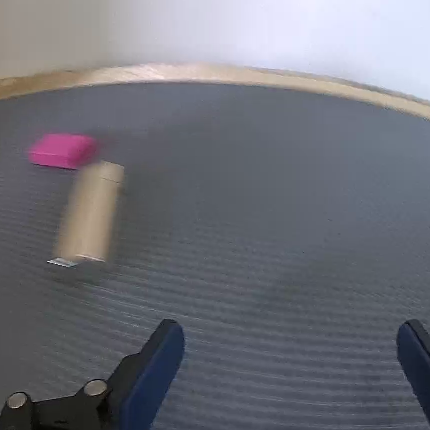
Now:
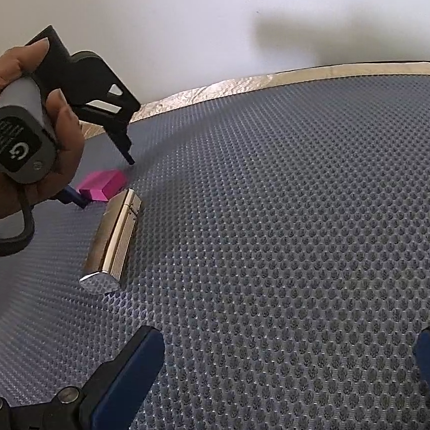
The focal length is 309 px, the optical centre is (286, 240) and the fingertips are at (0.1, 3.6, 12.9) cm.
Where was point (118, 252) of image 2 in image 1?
[100, 234]
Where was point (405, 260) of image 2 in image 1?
[383, 266]
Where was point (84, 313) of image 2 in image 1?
[56, 300]
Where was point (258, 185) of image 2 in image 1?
[245, 181]
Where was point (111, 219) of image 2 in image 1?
[87, 194]
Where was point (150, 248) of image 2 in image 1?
[130, 232]
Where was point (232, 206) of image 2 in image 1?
[220, 198]
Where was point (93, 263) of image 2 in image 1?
[68, 242]
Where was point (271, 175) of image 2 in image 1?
[257, 172]
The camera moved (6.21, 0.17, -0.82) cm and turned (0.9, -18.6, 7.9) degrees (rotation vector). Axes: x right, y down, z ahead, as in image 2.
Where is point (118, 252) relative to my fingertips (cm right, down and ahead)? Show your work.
Same point in image 1: (100, 234)
Lens distortion: large, but it has little effect on this depth
With the camera's turn undone = (100, 234) rotated by (-0.9, 18.6, -7.9) degrees = (219, 255)
Shift in x = 219 − 118 = 101 px
Pixels from centre = 219 − 286 = -67 px
Depth = (focal length × move right − pixels from centre × move ahead) ÷ shift = (309 × 6.21 − (-67) × (-0.82)) ÷ 101 = (1918.89 − 54.94) ÷ 101 = 1863.95 ÷ 101 = 18.5 cm
Right of the camera ≈ -11.3 cm
Down from the camera ≈ 0.9 cm
From the fingertips = (right, down, depth) − fingertips = (-11.3, 0.9, 18.5) − (0.1, 3.6, 12.9) = (-11.4, -2.7, 5.6) cm
Is that point where the fingertips would close? no
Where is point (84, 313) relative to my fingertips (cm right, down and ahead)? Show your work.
Same point in image 1: (56, 300)
Lens distortion: large, but it has little effect on this depth
With the camera's turn undone = (56, 300) rotated by (-0.9, 18.6, -7.9) degrees = (193, 316)
Shift in x = 193 − 84 = 109 px
Pixels from centre = 193 − 286 = -93 px
Depth = (focal length × move right − pixels from centre × move ahead) ÷ shift = (309 × 6.21 − (-93) × (-0.82)) ÷ 109 = (1918.89 − 76.26) ÷ 109 = 1842.63 ÷ 109 = 16.9 cm
Right of the camera ≈ -13.5 cm
Down from the camera ≈ 4.9 cm
From the fingertips = (right, down, depth) − fingertips = (-13.5, 4.9, 16.9) − (0.1, 3.6, 12.9) = (-13.6, 1.3, 4.0) cm
Is that point where the fingertips would close? no
